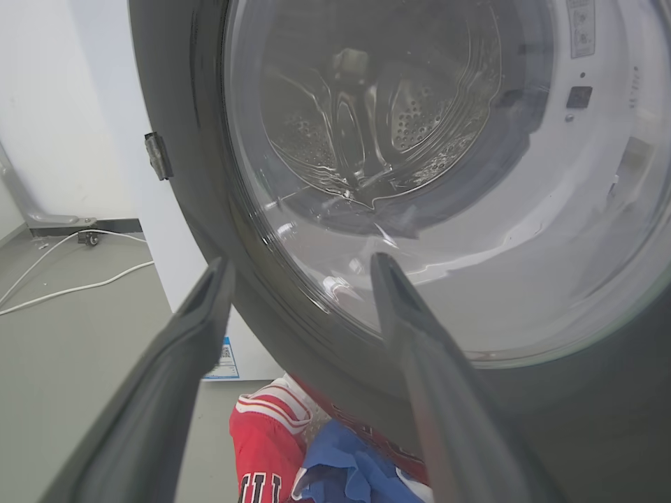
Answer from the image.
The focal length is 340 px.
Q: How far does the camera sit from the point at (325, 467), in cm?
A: 39.1 cm.
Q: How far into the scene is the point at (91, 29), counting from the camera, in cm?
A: 29.3 cm.
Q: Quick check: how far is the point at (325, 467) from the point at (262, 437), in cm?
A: 8.0 cm.
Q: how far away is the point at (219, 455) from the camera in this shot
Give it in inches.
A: 20.7 in.
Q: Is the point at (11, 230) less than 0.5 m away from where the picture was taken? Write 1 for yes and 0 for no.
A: 0
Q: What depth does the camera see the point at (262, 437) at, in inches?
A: 14.9 in.
